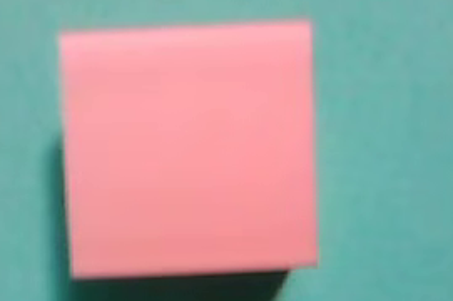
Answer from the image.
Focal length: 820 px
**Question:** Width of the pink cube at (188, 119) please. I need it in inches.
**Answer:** 1.2

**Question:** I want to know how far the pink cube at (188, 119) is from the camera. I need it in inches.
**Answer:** 3.9

